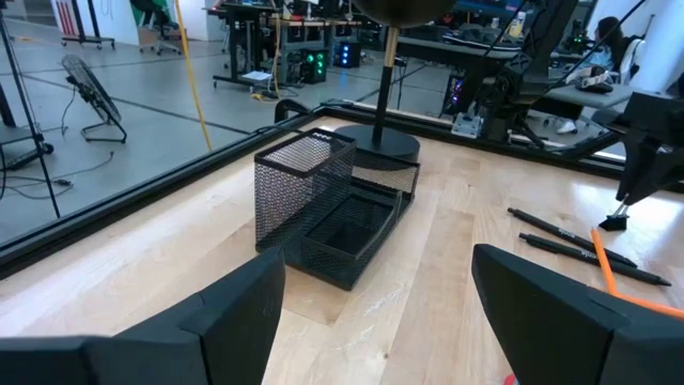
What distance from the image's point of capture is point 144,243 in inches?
13.06

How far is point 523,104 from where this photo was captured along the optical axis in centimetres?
64.9

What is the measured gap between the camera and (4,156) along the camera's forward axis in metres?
2.226

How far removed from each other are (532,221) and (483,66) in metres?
0.850

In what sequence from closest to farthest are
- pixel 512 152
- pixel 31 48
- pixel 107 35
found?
pixel 512 152 < pixel 31 48 < pixel 107 35

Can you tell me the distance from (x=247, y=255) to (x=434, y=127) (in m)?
0.543

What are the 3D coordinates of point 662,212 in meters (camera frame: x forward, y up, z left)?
(0.514, -0.024, -0.477)

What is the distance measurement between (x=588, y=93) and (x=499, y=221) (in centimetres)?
88.3

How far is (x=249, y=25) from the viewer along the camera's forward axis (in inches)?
175.39

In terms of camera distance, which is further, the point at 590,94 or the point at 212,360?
the point at 590,94

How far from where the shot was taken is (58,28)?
5513 mm

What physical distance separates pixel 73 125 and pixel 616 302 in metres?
3.728

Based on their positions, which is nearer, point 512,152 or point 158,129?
point 512,152

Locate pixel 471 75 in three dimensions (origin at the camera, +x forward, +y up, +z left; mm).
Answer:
(1165, 408, -430)

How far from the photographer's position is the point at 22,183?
2027 mm

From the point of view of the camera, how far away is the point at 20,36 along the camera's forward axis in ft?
16.638

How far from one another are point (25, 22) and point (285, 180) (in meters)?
7.626

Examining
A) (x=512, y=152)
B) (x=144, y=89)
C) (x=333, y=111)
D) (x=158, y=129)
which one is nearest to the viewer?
(x=512, y=152)

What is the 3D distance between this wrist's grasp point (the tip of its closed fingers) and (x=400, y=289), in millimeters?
220

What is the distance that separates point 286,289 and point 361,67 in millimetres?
6292

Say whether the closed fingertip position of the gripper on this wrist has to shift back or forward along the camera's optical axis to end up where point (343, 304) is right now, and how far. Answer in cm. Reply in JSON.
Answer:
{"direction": "forward", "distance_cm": 18.2}

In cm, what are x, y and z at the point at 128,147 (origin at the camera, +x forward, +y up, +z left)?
(263.6, 37.7, 165.9)

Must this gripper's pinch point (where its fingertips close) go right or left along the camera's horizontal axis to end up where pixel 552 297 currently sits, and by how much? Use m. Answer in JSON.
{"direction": "right", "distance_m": 0.032}

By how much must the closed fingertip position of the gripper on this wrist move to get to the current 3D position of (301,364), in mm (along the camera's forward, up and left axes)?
(130, -98, 40)

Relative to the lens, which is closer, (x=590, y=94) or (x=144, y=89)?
(x=590, y=94)

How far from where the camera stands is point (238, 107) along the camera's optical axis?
149.69 inches

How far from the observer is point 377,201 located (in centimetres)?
36.8
